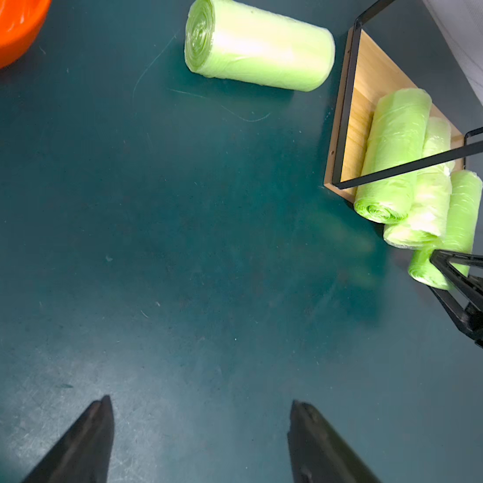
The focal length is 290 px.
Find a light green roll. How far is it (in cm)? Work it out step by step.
Pixel: (465, 201)
Opposite edges: (428, 284), (478, 177)
Size in pixels = sqrt((478 - 428)^2 + (284 - 177)^2) = 118 px
True size ≈ 14.1 cm
Distance = focal length * true size / size in pixels = 290 * 14.1 / 118 = 34.7 cm
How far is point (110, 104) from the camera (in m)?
0.220
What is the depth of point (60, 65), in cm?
20.5
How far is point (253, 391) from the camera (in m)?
0.261
